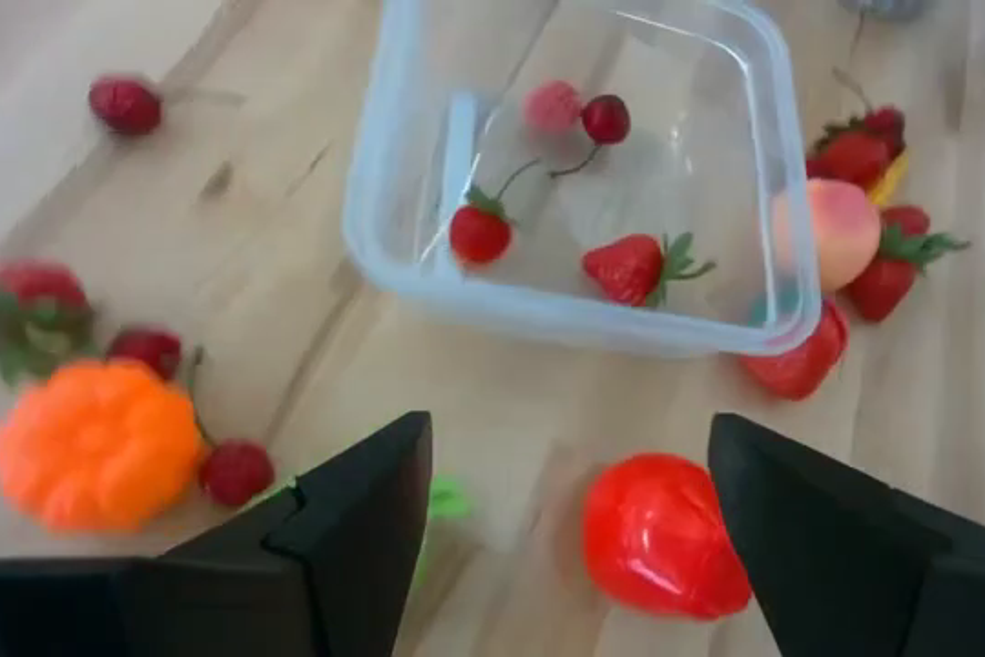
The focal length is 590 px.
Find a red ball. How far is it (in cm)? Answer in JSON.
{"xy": [663, 537], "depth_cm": 19.0}
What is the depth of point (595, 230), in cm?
28.2
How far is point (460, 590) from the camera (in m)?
0.21
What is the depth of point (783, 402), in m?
0.27
